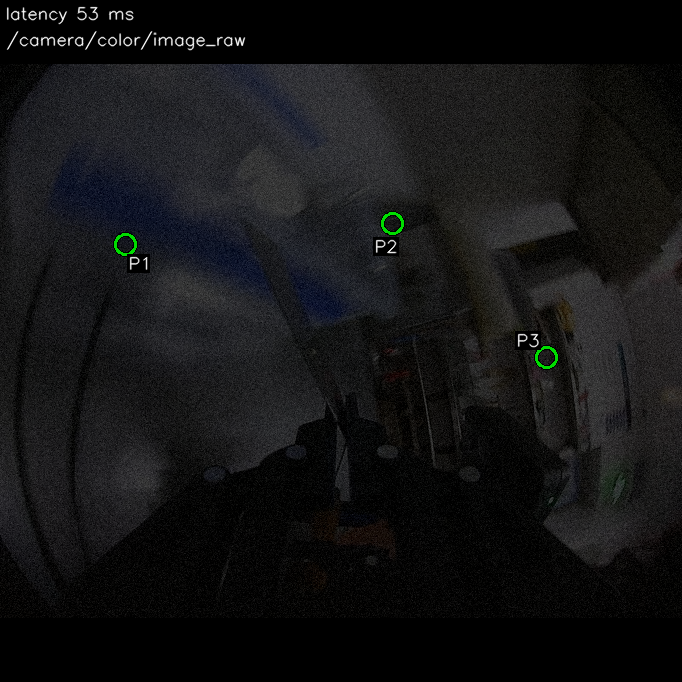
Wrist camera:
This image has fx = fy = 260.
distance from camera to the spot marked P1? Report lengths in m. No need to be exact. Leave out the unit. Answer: 0.15
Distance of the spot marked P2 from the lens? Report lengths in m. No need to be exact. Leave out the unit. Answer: 0.60
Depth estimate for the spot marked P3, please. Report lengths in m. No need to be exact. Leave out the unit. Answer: 2.01
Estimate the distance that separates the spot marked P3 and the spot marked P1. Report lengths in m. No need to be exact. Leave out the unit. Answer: 2.90
